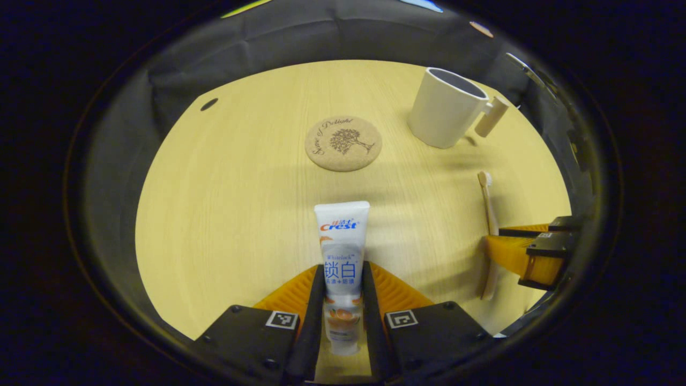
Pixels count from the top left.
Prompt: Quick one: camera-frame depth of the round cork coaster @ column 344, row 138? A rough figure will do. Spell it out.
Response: Nineteen centimetres

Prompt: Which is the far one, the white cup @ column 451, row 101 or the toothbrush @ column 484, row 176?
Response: The toothbrush

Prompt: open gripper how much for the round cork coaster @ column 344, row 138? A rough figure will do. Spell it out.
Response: Nine centimetres

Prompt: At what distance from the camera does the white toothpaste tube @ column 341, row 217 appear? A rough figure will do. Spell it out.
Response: Eleven centimetres

